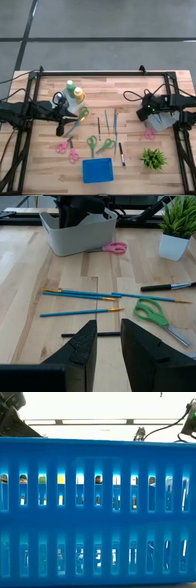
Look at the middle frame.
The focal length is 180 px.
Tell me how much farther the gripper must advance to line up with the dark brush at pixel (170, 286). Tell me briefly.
27.8 centimeters from the fingertips.
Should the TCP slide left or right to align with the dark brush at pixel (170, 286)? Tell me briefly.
right
